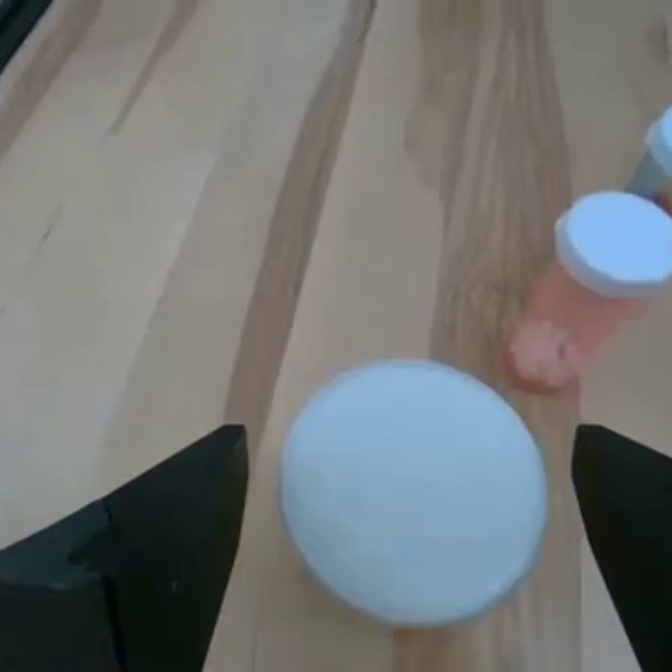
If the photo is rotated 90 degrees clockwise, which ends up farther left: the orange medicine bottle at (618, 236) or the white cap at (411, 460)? the white cap
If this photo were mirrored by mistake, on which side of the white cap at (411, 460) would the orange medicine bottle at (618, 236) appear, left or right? left
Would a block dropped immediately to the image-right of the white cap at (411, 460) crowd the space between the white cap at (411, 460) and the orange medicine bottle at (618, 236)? yes
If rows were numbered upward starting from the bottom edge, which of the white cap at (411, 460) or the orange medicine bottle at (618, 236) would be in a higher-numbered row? the orange medicine bottle
